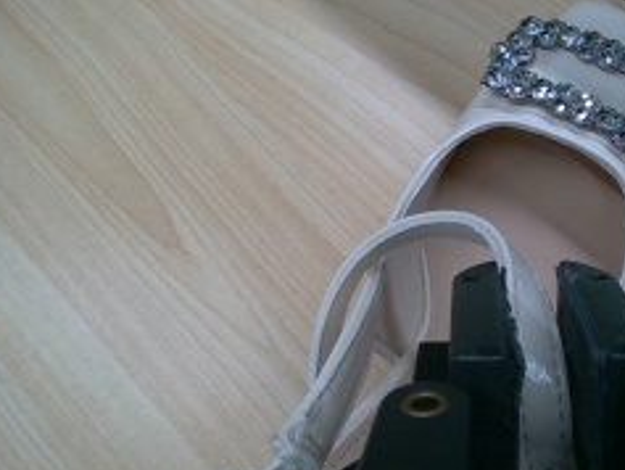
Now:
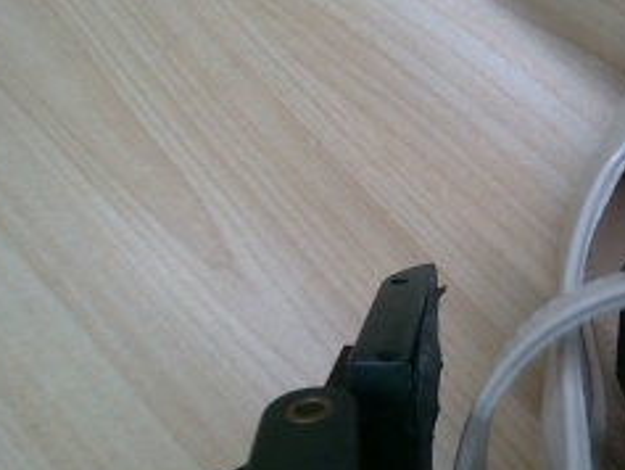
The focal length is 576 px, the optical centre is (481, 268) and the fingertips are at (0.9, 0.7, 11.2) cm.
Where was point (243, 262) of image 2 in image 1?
[189, 243]
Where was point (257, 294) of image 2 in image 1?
[198, 267]
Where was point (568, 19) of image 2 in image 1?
[433, 78]
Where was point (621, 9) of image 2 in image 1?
[470, 72]
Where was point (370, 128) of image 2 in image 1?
[289, 150]
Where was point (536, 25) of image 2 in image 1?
[411, 82]
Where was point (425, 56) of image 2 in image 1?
[331, 101]
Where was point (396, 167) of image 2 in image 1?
[306, 177]
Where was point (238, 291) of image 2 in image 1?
[184, 265]
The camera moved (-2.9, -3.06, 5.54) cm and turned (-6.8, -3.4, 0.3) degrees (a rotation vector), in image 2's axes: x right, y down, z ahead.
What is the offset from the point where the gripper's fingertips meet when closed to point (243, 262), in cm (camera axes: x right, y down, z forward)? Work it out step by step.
Match in image 1: (189, 243)
Lens distortion: small
Corrected for the turn = (189, 243) rotated by (6.8, 3.4, -0.3) degrees = (227, 177)
Parallax in y = 177 − 262 = -85 px
Pixels from centre = 177 − 268 = -91 px
Depth = (focal length × move down − pixels from centre × move ahead) ÷ parallax = (576 × (-3.06) − (-91) × 5.54) ÷ (-85) = (-1762.56 − (-504.14)) ÷ (-85) = -1258.42 ÷ (-85) = 14.8 cm
Right of the camera = (x − centre x) × depth ÷ focal length = (243 − 481) × 14.8 ÷ 576 = -6.1 cm
Down from the camera = (y − centre y) × depth ÷ focal length = (262 − 268) × 14.8 ÷ 576 = -0.2 cm
Offset = (right, down, depth) − fingertips = (-6.1, -0.2, 14.8) − (0.9, 0.7, 11.2) = (-7.0, -0.9, 3.6) cm
Between the fingers? no
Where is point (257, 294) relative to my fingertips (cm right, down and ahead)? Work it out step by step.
Match in image 1: (198, 267)
Lens distortion: small
Corrected for the turn = (198, 267) rotated by (6.8, 3.4, -0.3) degrees = (237, 201)
Parallax in y = 201 − 294 = -93 px
Pixels from centre = 201 − 268 = -67 px
Depth = (focal length × move down − pixels from centre × move ahead) ÷ parallax = (576 × (-3.06) − (-67) × 5.54) ÷ (-93) = (-1762.56 − (-371.18)) ÷ (-93) = -1391.38 ÷ (-93) = 15.0 cm
Right of the camera = (x − centre x) × depth ÷ focal length = (257 − 481) × 15.0 ÷ 576 = -5.8 cm
Down from the camera = (y − centre y) × depth ÷ focal length = (294 − 268) × 15.0 ÷ 576 = 0.7 cm
Offset = (right, down, depth) − fingertips = (-5.8, 0.7, 15.0) − (0.9, 0.7, 11.2) = (-6.7, 0.0, 3.8) cm
Between the fingers? no
